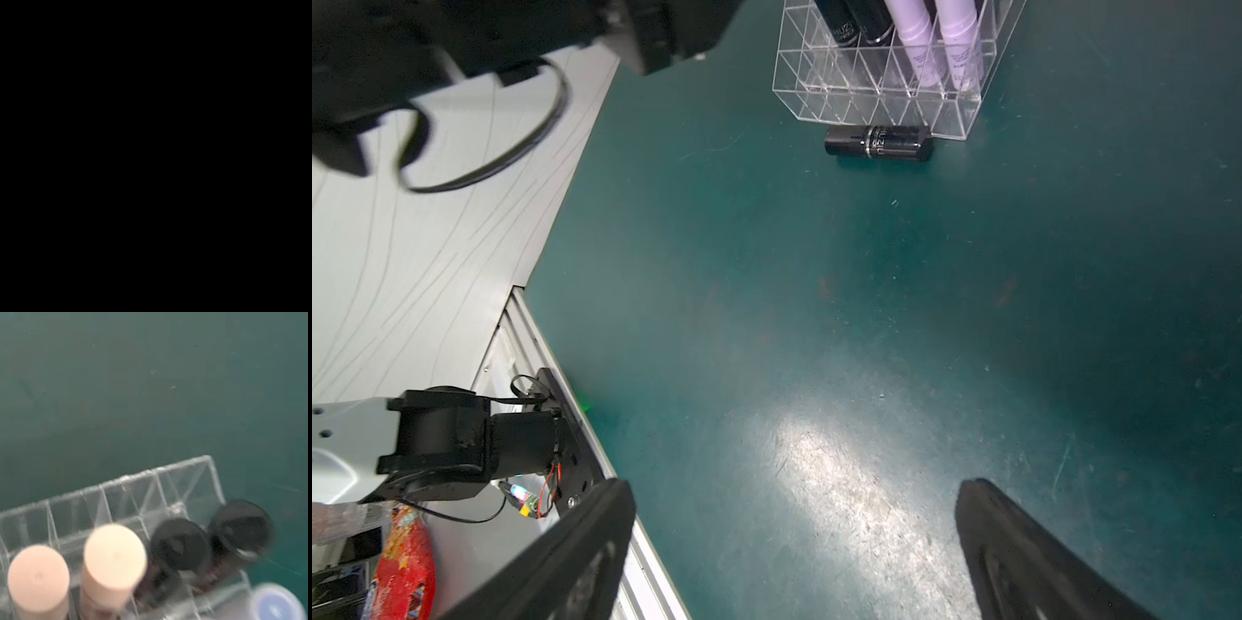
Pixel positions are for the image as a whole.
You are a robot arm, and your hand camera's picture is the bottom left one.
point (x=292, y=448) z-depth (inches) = 11
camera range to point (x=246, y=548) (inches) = 6
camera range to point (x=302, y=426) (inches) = 12
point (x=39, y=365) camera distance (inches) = 11
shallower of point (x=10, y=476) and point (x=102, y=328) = point (x=10, y=476)
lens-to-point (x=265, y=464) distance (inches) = 11
